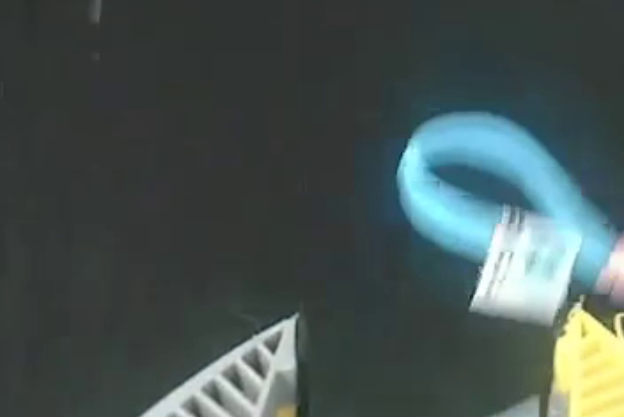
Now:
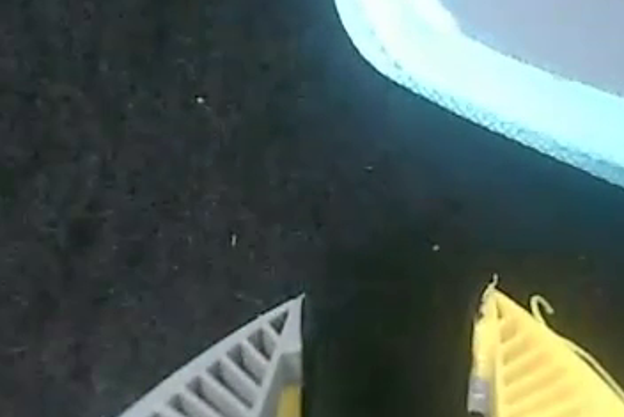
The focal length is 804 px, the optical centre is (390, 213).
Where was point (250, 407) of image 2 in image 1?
on the gripper
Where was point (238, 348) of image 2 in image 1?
on the gripper
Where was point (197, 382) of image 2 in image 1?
on the gripper
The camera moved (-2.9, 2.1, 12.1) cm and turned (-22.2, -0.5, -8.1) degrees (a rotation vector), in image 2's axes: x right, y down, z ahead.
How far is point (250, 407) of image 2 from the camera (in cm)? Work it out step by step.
In image 1: it moves with the camera, so can't triangulate
Depth ≈ 10.6 cm
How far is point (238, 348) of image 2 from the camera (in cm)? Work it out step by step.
In image 1: it moves with the camera, so can't triangulate
Depth ≈ 11.5 cm
